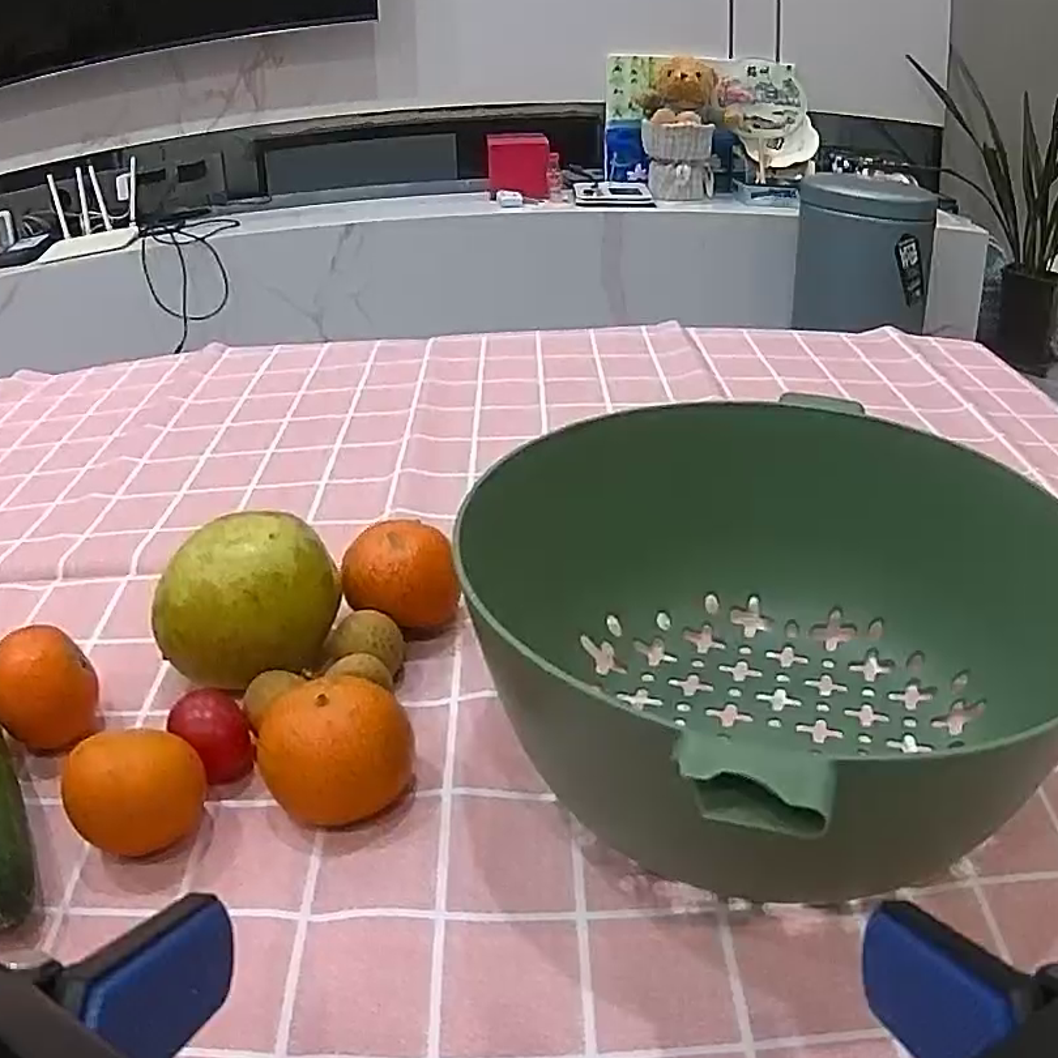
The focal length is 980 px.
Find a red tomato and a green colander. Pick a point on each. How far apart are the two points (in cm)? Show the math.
Red tomato: at (207, 721), depth ≈ 29.0 cm
Green colander: at (794, 645), depth ≈ 33.2 cm
Gap in the image plane ≈ 19.2 cm
Depth gap = 33.2 - 29.0 = 4.2 cm
Total distance = √(gap in the image plane² + depth gap²) = √(19.2² + 4.2²) = 19.7 cm
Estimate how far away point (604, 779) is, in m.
0.227
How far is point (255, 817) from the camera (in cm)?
28.3
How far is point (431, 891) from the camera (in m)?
0.260
